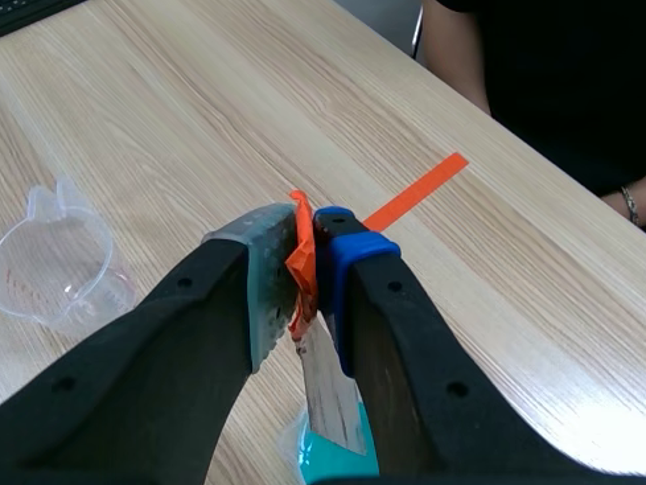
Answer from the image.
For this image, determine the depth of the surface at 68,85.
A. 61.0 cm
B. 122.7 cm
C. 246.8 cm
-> A.
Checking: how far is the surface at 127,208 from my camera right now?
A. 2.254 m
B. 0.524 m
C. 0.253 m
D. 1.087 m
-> B.
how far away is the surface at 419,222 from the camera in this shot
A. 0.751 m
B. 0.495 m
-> B.
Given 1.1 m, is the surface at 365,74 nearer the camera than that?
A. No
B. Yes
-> B.
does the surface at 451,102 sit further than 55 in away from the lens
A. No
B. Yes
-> A.
